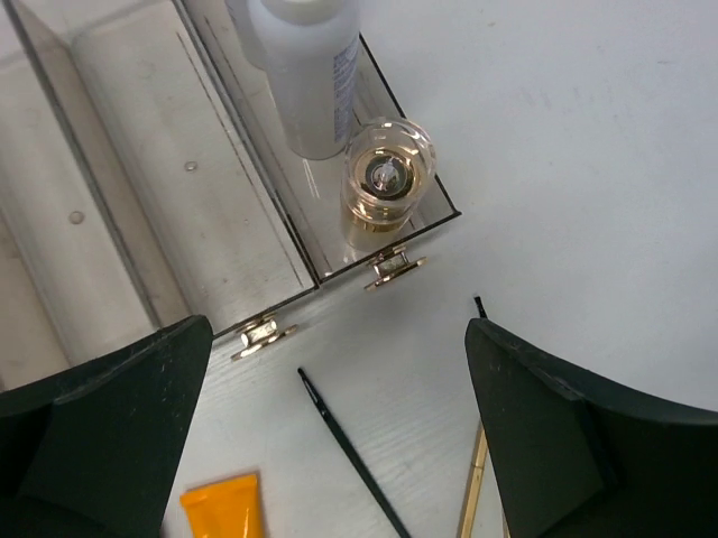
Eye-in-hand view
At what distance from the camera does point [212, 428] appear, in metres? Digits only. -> 0.267
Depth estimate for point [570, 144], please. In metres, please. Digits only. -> 0.289
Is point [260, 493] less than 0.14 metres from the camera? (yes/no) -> no
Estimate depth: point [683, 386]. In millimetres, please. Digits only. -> 278
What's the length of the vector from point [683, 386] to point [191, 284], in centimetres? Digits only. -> 32.1
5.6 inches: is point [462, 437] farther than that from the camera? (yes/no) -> yes
